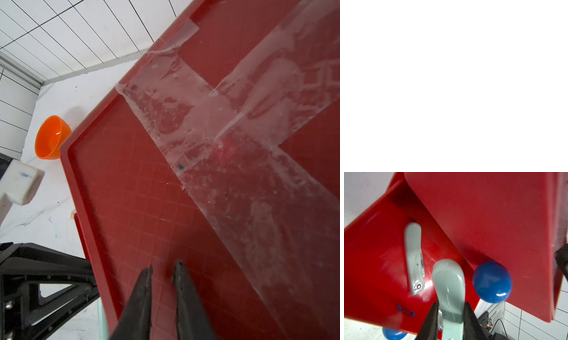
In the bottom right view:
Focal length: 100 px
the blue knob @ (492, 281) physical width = 2.7 cm.
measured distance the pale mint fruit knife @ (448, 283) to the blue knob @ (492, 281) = 3.1 cm.
